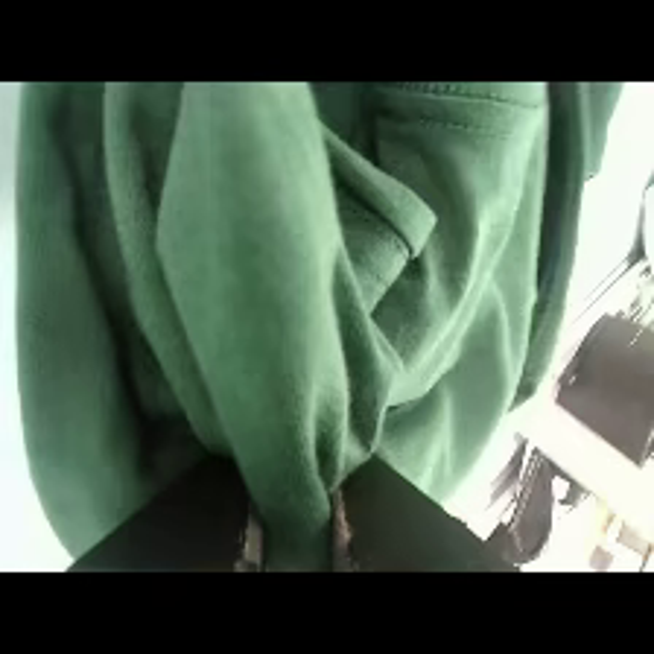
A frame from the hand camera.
- Estimate how far from the lens point (626, 281) is. Tell me briefly.
- 560 mm from the camera.
- Work out how far point (594, 235) is from the camera's viewpoint. Tell me briefly.
- About 483 mm.
- Would point (629, 214) be more than 200 mm from the camera in this shot?
- Yes
- Measure how far point (629, 214) and point (637, 410) are from each other. Tell me briefly.
- ~152 mm
- How much distance lies between point (605, 433) and point (594, 235), point to point? Tell me briefly.
- I'd say 137 mm.
- Report the depth value at point (597, 185). Tell me briefly.
- Estimated at 447 mm.
- Need the closer of point (503, 529) and point (637, 410) to the camera. Tell me briefly.
- Point (637, 410) is the nearer one.
